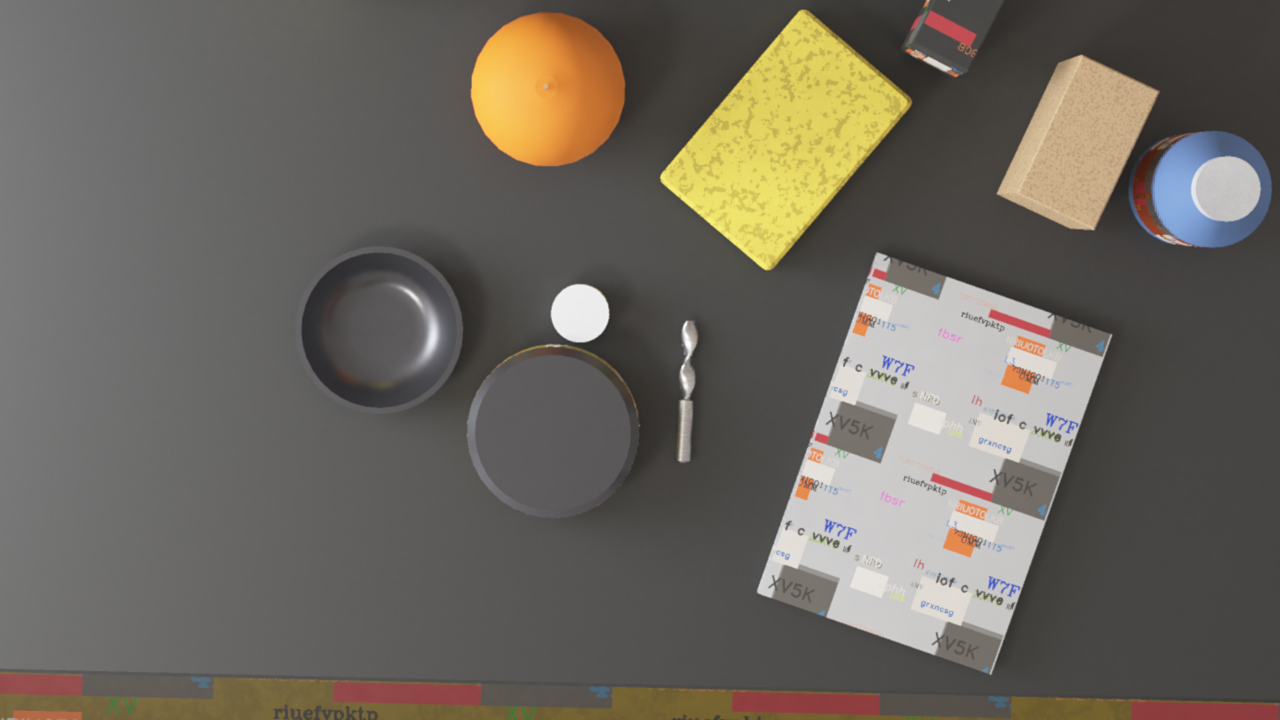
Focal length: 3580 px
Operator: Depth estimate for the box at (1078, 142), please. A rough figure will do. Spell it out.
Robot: one hundred sixty-nine centimetres
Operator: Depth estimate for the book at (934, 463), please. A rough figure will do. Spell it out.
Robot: one hundred seventy-nine centimetres
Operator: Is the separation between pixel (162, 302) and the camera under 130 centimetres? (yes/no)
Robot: no
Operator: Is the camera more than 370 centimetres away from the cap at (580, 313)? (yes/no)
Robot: no
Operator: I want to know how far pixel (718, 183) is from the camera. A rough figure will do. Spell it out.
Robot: one hundred seventy-seven centimetres
